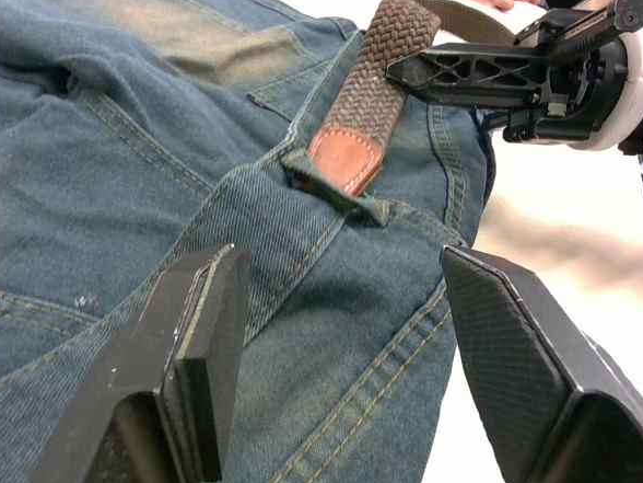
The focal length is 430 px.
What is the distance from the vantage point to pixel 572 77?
0.668ft

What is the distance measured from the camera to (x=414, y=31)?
0.727 feet

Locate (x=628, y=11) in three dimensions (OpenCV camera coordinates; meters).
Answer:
(0.126, -0.095, 0.175)

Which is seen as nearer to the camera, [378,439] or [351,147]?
[378,439]

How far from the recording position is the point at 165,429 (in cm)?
5.7

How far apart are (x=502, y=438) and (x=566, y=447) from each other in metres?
0.014

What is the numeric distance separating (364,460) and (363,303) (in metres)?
0.056

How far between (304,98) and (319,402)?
0.205 metres

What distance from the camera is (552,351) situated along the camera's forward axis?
0.060 m

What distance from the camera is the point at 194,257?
80 millimetres

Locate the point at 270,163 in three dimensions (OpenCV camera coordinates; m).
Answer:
(-0.023, -0.035, 0.192)

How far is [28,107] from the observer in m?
0.211

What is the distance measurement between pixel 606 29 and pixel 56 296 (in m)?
0.241

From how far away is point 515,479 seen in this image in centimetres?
6.7

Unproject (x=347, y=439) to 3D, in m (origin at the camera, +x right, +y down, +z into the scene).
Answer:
(0.008, 0.065, 0.140)

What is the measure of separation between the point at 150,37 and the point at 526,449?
0.331m

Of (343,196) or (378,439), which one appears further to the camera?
(343,196)

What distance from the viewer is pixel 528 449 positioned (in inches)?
2.51

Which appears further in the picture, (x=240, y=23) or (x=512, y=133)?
(x=240, y=23)

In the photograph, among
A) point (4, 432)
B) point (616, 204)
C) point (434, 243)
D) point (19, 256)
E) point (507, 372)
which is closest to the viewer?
point (507, 372)

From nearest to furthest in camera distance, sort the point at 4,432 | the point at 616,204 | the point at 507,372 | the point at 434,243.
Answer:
the point at 507,372 → the point at 4,432 → the point at 434,243 → the point at 616,204

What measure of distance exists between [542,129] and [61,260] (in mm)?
229

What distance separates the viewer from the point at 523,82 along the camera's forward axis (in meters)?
0.210
